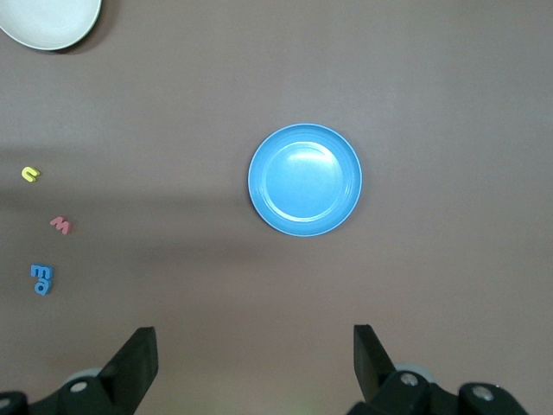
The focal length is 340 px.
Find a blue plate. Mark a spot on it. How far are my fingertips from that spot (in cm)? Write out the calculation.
Where the fingertips would meet: pixel (256, 330), depth ≈ 16.4 cm
Blue plate: pixel (304, 177), depth ≈ 59.7 cm
Forward = object depth - fingertip depth = 59.7 - 16.4 = 43.3 cm
Right of the fingertips ≈ 5.7 cm
Down from the fingertips ≈ -11.5 cm
Distance = √(forward² + right² + down²) = √(43.3² + 5.7² + (-11.5)²) = 45.2 cm
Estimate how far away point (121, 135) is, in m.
0.60
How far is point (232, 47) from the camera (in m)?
0.57
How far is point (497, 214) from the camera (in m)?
0.61
